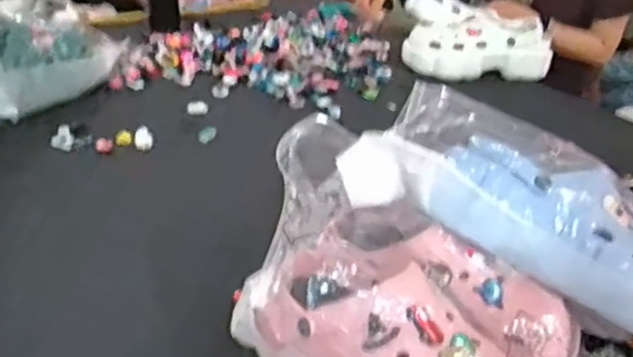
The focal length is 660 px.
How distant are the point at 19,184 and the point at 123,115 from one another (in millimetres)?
190

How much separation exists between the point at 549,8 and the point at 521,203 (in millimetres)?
952

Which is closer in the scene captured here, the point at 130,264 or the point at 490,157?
the point at 490,157

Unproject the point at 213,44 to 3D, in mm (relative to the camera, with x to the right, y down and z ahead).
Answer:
(-187, -246, 1203)

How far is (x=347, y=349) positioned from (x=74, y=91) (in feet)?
2.398

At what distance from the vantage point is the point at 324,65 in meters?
1.190

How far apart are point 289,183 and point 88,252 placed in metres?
0.419

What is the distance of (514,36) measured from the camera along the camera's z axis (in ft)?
3.826

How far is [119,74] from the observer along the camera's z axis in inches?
44.93

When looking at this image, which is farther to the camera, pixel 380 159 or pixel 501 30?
pixel 501 30

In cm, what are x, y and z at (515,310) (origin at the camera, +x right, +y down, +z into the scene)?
(16.2, 10.7, 52.8)

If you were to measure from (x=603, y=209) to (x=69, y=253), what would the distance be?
24.95 inches

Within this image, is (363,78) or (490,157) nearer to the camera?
(490,157)

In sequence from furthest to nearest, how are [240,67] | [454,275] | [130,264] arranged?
[240,67] > [130,264] > [454,275]

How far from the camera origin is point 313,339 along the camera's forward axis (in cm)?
51.9

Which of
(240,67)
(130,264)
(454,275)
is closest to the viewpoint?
(454,275)

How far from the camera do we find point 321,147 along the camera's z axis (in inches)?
22.91

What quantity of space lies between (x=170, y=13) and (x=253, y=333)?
956 millimetres

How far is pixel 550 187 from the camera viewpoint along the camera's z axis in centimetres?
55.6

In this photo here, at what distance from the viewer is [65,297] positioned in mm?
806

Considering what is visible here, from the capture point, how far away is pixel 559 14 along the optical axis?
1341mm

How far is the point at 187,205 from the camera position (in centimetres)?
89.3

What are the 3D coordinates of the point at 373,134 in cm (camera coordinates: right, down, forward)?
(4.9, -3.8, 56.2)
